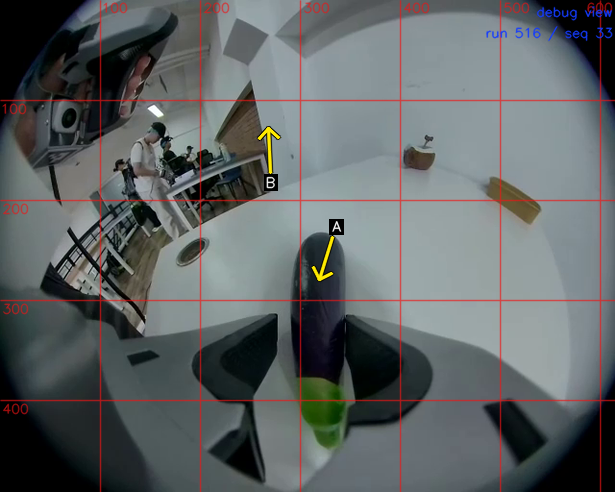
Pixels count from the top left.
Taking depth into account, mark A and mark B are one hundred nineteen centimetres apart.
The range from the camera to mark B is eighty-seven centimetres.
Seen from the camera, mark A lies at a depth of eleven centimetres.
